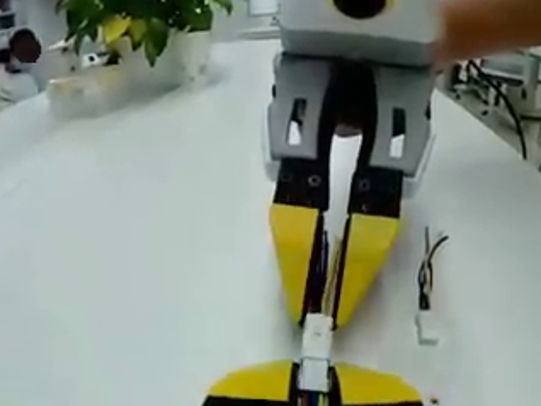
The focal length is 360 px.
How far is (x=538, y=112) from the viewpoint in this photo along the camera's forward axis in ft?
8.599

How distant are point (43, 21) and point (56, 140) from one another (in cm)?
609.9

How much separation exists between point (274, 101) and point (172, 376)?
0.135 m

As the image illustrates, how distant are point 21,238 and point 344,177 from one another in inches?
11.06

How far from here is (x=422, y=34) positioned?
138 mm

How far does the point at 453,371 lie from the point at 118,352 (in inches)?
6.09

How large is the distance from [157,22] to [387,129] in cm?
56.6

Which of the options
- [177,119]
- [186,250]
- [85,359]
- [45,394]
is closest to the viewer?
[45,394]

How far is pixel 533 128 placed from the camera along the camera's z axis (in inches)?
101.42

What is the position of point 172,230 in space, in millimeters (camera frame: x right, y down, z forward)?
(-69, 19, 245)

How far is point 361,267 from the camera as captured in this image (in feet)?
0.446

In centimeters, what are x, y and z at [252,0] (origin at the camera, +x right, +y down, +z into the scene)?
(-33.8, -290.8, 462.0)

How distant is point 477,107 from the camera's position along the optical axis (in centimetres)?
302.4

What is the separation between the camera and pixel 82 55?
651 millimetres

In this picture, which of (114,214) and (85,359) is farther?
(114,214)

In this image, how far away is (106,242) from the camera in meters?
0.238

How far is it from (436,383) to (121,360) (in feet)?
0.465

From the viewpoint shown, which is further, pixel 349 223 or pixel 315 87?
pixel 315 87

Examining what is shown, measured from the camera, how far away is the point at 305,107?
16.6cm

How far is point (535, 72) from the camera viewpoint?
245.7cm

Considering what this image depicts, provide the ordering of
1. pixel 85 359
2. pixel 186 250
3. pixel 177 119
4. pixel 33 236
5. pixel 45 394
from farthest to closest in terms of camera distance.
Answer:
pixel 177 119, pixel 33 236, pixel 186 250, pixel 85 359, pixel 45 394

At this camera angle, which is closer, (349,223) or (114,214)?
(349,223)

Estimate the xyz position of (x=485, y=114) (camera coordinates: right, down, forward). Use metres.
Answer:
(2.004, -0.841, 2.875)
